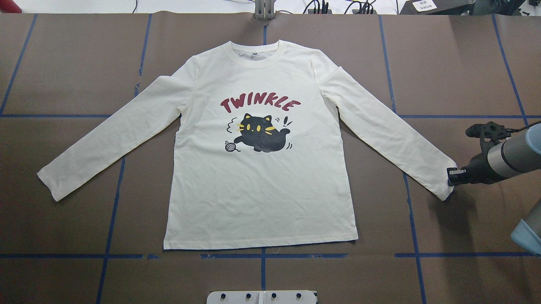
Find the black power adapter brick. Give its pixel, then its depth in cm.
(453, 7), 112.3 cm
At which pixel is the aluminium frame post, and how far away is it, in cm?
(264, 9), 99.0 cm
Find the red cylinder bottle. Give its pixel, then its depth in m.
(6, 6), 1.109 m
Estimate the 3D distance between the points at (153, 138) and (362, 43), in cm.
74.4
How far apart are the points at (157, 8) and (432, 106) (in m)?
1.082
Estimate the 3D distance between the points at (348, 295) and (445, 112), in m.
0.617
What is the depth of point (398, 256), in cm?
76.2
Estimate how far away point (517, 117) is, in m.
0.906
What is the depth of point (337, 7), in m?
1.200
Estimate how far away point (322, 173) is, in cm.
83.5
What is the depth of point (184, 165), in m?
0.840
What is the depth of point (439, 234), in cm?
78.7
